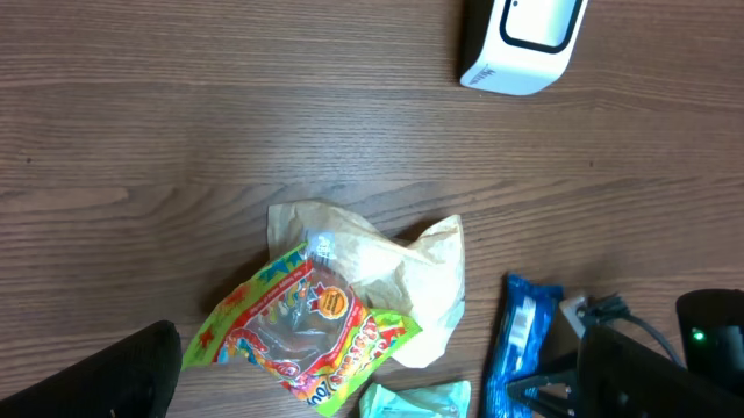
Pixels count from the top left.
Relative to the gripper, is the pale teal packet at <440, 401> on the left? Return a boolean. false
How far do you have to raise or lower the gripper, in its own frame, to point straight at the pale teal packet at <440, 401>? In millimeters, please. down: 267 millimeters
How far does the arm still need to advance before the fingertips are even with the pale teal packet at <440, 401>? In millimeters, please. 184 millimeters
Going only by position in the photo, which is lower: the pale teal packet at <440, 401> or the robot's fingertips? the pale teal packet at <440, 401>
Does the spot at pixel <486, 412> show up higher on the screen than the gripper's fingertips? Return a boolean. false
